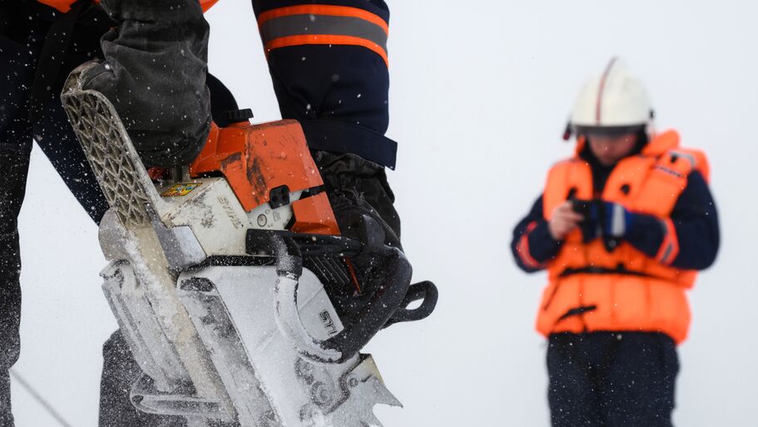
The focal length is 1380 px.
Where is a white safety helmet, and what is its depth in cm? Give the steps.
Position in the image: (612, 103)
Opposite edges: (567, 126), (645, 89)
Size in pixels = √((645 - 567)² + (126 - 89)²) = 86 px
Real size ≈ 23.1 cm
Depth = focal length · real size / size in pixels = 1380 · 23.1 / 86 = 370.7 cm
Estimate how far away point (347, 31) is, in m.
2.048
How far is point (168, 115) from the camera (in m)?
1.812
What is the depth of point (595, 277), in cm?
332.3
